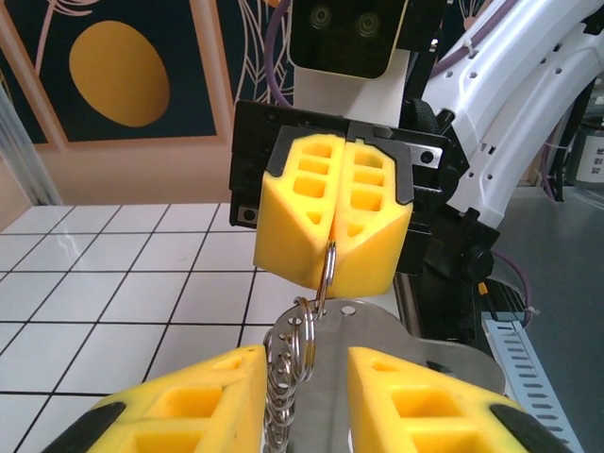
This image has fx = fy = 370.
Operator: Which is nearer to us in this shot, the spot at (394, 285) or the spot at (36, 73)?
Robot: spot at (394, 285)
Operator: Say which is nearer to the lens: the spot at (279, 244) or the dark wall panel at pixel (118, 75).
Robot: spot at (279, 244)
